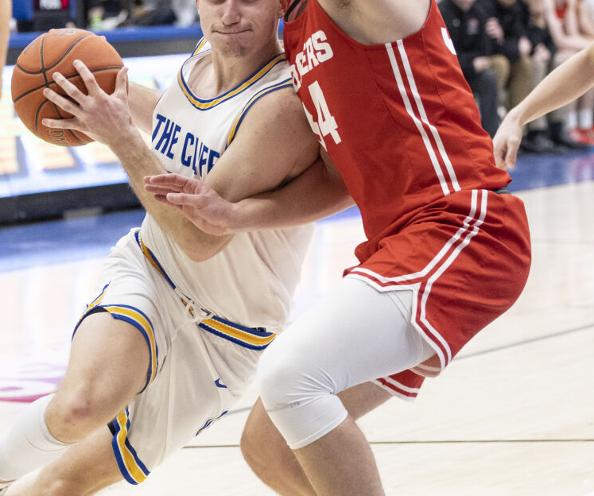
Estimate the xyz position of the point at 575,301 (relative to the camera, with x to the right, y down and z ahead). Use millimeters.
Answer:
(1286, 248, 8248)

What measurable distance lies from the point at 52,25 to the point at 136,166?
8962mm

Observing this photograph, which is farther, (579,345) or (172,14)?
(172,14)

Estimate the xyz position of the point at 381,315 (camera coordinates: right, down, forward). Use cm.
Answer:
(16, 13, 332)

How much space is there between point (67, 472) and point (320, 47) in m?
1.06

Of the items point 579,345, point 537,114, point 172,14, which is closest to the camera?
point 537,114

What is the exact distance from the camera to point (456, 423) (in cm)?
594

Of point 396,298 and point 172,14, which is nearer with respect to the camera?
point 396,298

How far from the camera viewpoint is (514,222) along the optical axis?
11.6ft

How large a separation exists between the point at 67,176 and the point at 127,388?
7594 millimetres

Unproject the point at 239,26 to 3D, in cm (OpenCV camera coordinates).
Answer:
(-12, -46, 373)

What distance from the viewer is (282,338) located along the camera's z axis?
332 centimetres

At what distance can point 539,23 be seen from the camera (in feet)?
49.8

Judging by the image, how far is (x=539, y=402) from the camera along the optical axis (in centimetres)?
622

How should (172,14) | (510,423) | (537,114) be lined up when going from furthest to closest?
(172,14) > (510,423) > (537,114)

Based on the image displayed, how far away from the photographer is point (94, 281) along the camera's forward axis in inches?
351

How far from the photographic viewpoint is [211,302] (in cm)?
387

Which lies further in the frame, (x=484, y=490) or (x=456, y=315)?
(x=484, y=490)

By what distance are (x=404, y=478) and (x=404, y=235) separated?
6.26 ft

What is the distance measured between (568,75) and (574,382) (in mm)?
1892

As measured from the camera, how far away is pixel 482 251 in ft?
11.3

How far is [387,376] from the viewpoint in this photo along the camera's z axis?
344 cm

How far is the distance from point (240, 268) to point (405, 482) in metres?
1.52
